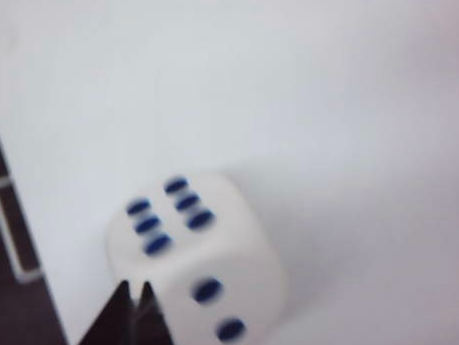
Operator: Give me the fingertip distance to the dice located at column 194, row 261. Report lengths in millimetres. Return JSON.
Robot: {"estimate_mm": 118}
